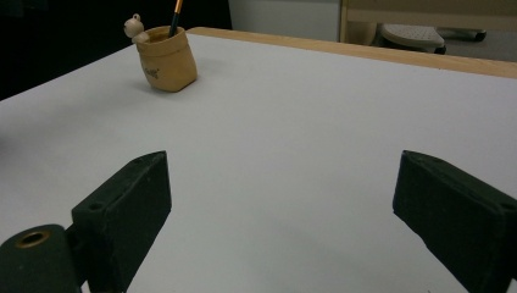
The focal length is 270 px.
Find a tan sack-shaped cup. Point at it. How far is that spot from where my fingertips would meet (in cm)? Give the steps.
Where the fingertips would meet: at (278, 166), depth ≈ 11.2 cm
Tan sack-shaped cup: at (167, 61), depth ≈ 37.0 cm
Forward = object depth - fingertip depth = 37.0 - 11.2 = 25.8 cm
Right of the fingertips ≈ -13.5 cm
Down from the fingertips ≈ -12.8 cm
Distance = sqrt(forward^2 + right^2 + down^2) = sqrt(25.8^2 + (-13.5)^2 + (-12.8)^2) = 31.8 cm
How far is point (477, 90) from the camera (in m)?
0.30
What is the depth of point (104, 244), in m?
0.06
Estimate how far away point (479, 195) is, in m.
0.07
